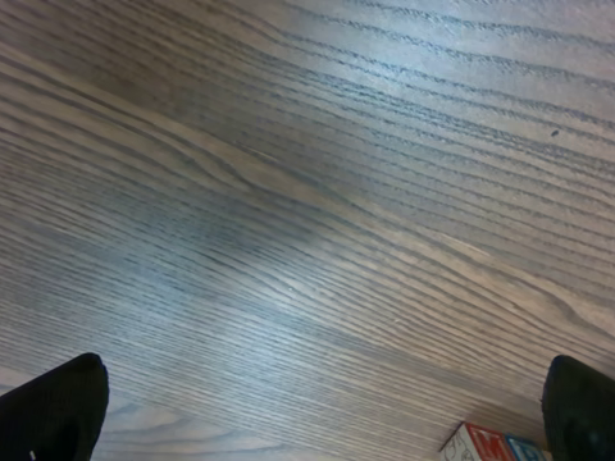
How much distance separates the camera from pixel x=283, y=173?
around 19.0 centimetres
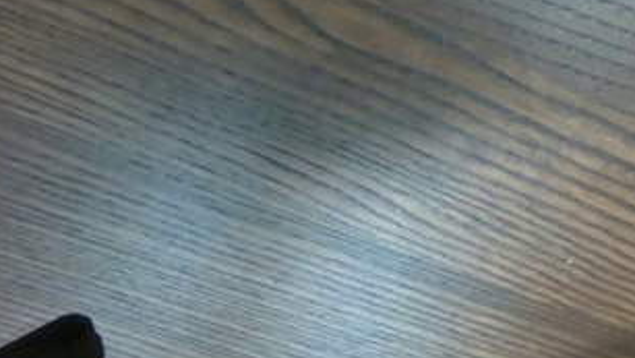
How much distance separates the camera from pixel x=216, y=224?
around 22.2 centimetres
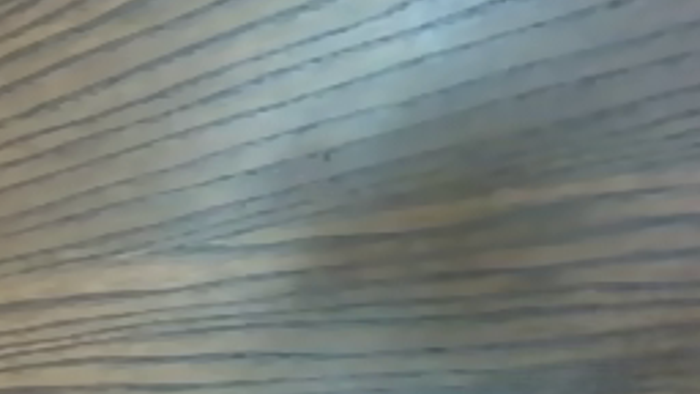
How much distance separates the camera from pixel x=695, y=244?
around 26.6 centimetres
